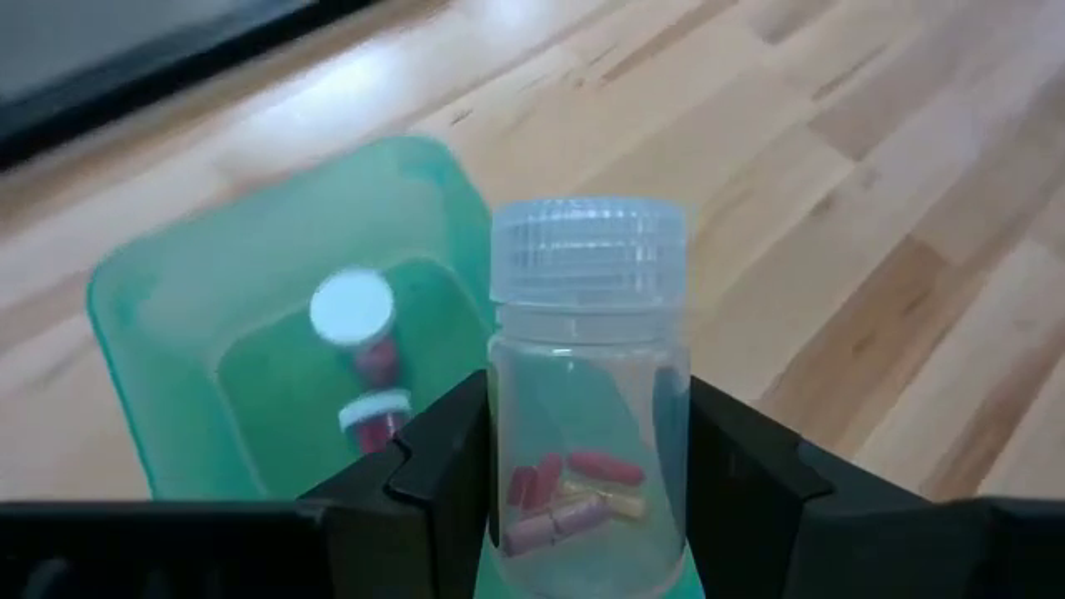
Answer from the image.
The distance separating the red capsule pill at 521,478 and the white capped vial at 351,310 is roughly 4.8 inches.
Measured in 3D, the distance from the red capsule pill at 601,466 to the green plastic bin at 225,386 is 8.1 inches.
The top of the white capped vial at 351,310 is 2.3 inches above the table.
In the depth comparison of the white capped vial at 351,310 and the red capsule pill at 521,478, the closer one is the red capsule pill.
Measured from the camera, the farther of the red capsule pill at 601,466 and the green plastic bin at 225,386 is the green plastic bin.
